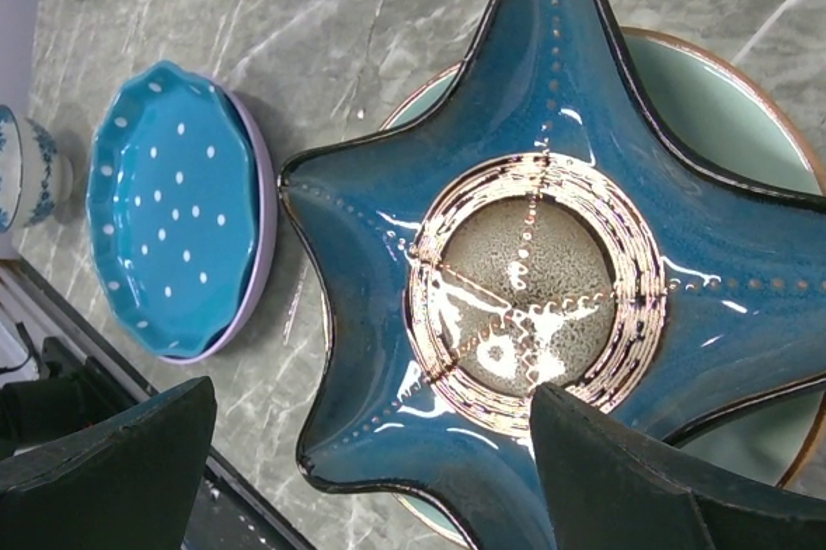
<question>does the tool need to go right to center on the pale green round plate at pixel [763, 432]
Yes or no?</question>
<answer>Yes.</answer>
